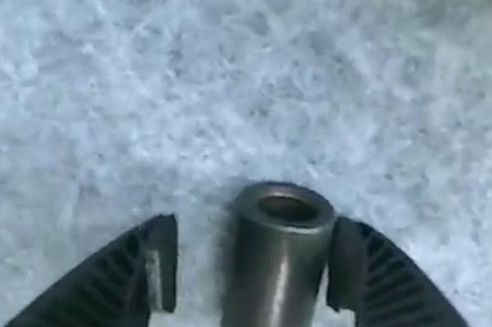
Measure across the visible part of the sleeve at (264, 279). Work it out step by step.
Physical size ≈ 1.9 cm
Edge pixels: (225, 270), (318, 291)
Apparent size = sqrt((318 - 225)^2 + (291 - 270)^2) = 95 px
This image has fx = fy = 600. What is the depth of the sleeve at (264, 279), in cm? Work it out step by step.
Depth = focal length * physical size / apparent size = 600 * 1.9 / 95 = 12.0 cm
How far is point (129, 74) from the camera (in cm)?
10.4
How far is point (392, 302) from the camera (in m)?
0.094
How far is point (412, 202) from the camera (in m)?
0.113
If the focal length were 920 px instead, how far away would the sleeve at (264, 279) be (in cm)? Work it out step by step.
Depth = focal length * physical size / apparent size = 920 * 1.9 / 95 = 18.4 cm
